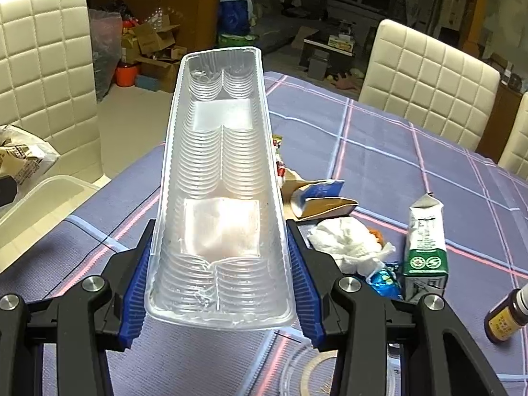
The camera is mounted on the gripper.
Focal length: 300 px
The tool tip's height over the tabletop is 10.4cm.
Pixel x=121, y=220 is 0.0cm above the tabletop.
